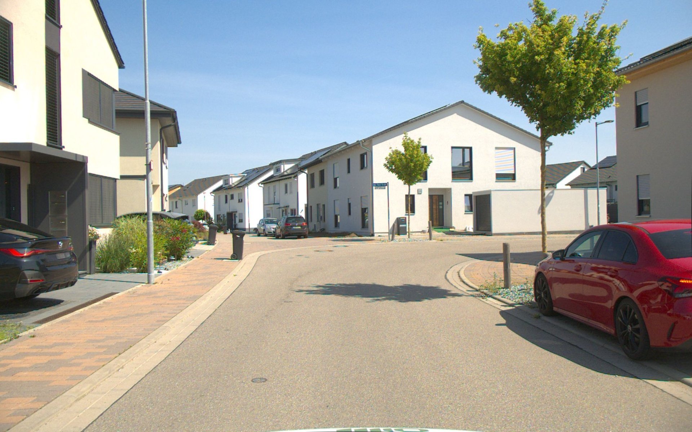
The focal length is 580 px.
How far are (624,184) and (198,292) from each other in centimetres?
1575

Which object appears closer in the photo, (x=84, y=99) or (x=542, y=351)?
(x=542, y=351)

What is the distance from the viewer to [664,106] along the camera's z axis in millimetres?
18502

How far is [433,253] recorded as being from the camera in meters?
22.9

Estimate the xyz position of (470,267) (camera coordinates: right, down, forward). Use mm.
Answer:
(3445, 1527, 16929)

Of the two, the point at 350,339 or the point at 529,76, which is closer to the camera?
the point at 350,339

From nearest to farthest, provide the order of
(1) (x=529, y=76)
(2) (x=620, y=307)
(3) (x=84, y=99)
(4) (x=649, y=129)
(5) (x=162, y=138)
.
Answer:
(2) (x=620, y=307)
(1) (x=529, y=76)
(3) (x=84, y=99)
(4) (x=649, y=129)
(5) (x=162, y=138)

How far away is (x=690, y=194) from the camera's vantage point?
17514 mm

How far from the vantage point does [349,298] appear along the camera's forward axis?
437 inches

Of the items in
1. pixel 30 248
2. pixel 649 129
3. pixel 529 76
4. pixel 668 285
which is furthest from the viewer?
pixel 649 129

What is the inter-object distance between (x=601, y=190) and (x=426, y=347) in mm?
32385

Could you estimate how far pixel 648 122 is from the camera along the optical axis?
63.4 ft

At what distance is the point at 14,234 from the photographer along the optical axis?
8486 mm

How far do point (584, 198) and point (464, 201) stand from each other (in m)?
7.74

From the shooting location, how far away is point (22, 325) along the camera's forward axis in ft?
25.4

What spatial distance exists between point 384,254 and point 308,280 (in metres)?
8.65

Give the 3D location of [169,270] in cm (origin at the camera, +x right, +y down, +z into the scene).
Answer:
(-492, 150, 1574)

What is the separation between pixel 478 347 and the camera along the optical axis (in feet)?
23.0

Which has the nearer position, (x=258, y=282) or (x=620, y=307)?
(x=620, y=307)

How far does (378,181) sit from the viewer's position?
3780 cm

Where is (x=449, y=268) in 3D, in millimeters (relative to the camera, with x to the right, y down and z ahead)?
(2866, 1570, 17024)

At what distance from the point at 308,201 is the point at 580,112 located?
1804 inches

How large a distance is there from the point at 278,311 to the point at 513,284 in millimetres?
5326
